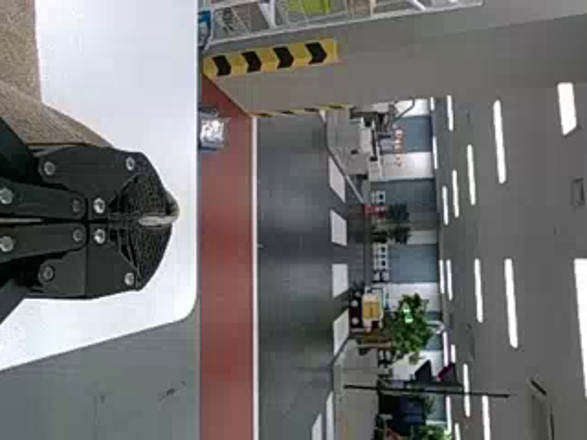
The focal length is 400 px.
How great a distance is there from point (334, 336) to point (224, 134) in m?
5.061

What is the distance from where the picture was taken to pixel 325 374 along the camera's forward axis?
5.622m

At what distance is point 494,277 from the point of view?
682.3cm

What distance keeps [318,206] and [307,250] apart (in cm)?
101.5

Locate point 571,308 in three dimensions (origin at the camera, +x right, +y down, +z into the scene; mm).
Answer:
(2702, 865, 3775)

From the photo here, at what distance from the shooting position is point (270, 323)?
340.9 centimetres

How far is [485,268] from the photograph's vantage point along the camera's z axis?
745.0 centimetres

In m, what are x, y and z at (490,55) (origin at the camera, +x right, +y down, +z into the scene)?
(1.119, -0.932, 2.212)

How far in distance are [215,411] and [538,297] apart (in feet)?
13.518

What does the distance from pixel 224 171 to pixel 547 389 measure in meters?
4.437

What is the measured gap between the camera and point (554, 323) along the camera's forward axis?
4.202 metres

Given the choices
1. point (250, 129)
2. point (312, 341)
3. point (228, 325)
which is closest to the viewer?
point (228, 325)

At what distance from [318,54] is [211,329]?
1.703 metres

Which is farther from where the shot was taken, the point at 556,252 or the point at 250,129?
the point at 556,252

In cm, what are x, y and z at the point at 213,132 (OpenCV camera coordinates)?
(-43.5, -47.7, 218.8)

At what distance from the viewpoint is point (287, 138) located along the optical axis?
4264 millimetres

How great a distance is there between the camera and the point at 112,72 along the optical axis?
413 mm

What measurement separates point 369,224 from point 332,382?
18.880 feet

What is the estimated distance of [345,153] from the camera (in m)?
7.815

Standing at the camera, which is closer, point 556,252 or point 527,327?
point 556,252

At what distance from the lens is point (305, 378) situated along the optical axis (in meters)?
4.512

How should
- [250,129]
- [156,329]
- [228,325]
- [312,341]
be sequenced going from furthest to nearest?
[312,341] → [250,129] → [228,325] → [156,329]
